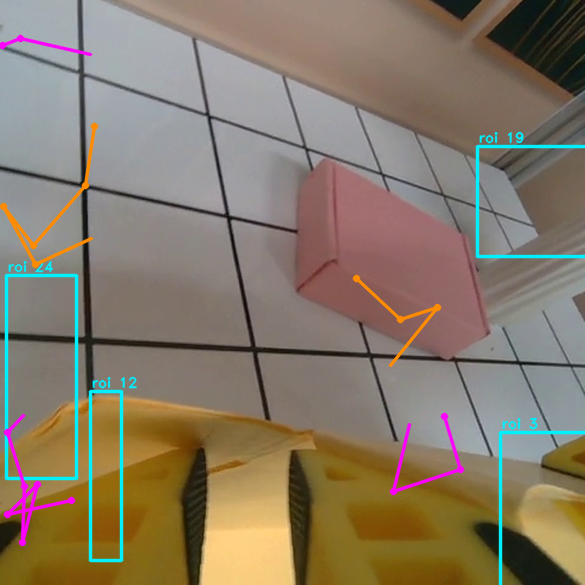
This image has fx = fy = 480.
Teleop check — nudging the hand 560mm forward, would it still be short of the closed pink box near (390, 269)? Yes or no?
No
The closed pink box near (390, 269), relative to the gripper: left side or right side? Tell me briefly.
Confirmed: right.
